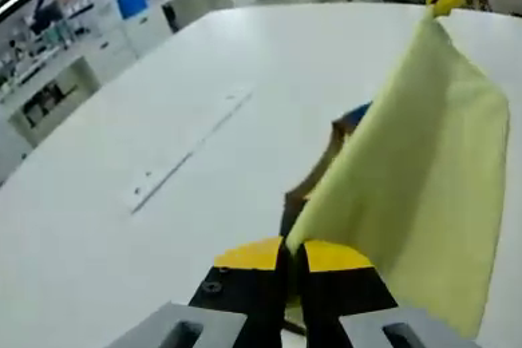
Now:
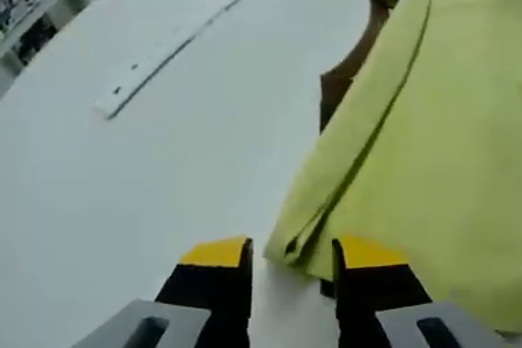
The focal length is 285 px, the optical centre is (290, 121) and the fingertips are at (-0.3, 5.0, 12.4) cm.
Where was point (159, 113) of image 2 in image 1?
[170, 215]
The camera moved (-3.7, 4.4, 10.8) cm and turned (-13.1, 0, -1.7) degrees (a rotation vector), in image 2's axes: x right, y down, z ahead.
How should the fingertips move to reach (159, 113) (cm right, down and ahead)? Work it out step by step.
Same point in image 1: (170, 215)
Lens distortion: too large to triangulate
Estimated depth ≈ 22.8 cm
Right of the camera ≈ -11.3 cm
Down from the camera ≈ -0.7 cm
From the fingertips = (right, down, depth) - fingertips = (-11.3, -0.7, 22.8) - (-0.3, 5.0, 12.4) = (-11.0, -5.7, 10.4) cm
If I closed now, would that point be between the fingertips? no
